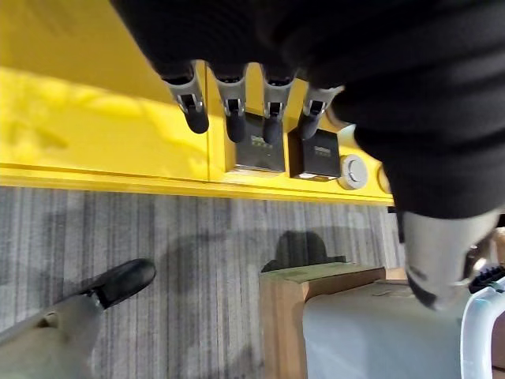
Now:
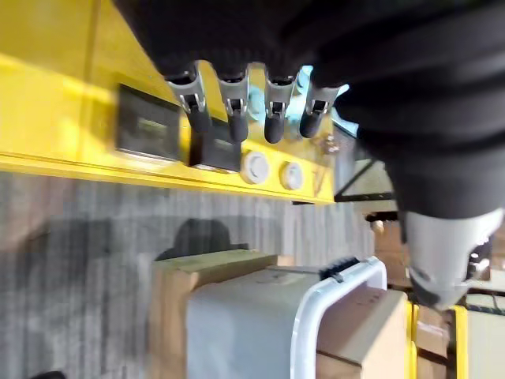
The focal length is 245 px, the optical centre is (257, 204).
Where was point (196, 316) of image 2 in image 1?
[313, 325]
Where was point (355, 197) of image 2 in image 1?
hidden
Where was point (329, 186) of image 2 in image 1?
hidden
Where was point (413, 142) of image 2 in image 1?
on the gripper
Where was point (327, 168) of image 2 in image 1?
hidden
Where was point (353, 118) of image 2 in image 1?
on the gripper
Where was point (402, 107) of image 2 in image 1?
on the gripper
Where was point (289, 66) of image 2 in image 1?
on the gripper
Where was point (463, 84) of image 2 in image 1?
on the gripper
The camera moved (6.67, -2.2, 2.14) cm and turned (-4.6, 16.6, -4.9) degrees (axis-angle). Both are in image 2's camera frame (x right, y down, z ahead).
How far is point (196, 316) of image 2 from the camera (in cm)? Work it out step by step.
Same point in image 1: (313, 325)
Lens distortion: small
With the camera's turn undone = (313, 325) rotated by (4.6, -16.6, 4.9) degrees = (231, 301)
Parallax in x = 231 - 196 = 35 px
Pixels from centre = 231 - 257 = -26 px
Depth = (focal length * move right - pixels from centre * move ahead) / parallax = (245 * 6.67 - (-26) * 2.14) / 35 = (1634.15 - (-55.64)) / 35 = 1689.79 / 35 = 48.3 cm
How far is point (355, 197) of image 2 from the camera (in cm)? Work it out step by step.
Same point in image 1: hidden, so can't triangulate
Depth by eye ≈ 98.1 cm
